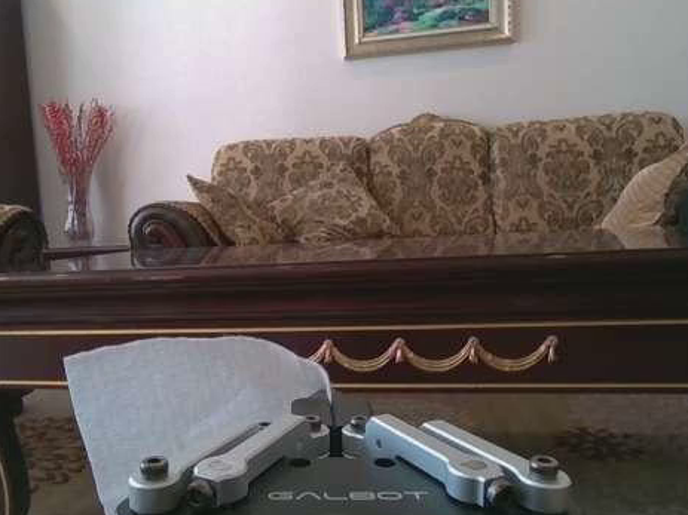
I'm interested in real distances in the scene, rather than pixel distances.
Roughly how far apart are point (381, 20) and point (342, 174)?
858 millimetres

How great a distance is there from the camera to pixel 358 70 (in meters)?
2.904

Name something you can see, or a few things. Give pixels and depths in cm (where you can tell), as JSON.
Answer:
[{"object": "tissue", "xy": [187, 395]}, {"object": "table", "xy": [351, 291], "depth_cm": 88.0}]

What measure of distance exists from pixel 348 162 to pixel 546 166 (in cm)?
83.1

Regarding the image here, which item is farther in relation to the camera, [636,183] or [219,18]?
[219,18]

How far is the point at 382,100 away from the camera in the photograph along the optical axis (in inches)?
114.17

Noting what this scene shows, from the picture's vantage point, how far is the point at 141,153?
10.127 ft

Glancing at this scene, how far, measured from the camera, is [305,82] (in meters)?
2.942

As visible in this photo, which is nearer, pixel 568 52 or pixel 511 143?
pixel 511 143

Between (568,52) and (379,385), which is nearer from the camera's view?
(379,385)

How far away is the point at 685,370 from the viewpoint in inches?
33.08

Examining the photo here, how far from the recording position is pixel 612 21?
273.4 centimetres

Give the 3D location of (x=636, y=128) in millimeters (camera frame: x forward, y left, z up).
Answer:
(2474, -1189, 526)

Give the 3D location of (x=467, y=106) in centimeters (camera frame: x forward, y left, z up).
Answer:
(284.9, -58.4, 72.2)

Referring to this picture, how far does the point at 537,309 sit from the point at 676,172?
4.894 ft

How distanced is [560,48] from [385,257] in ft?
7.584

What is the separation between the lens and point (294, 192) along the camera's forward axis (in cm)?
255.0

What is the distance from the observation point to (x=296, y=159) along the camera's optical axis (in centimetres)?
267.0
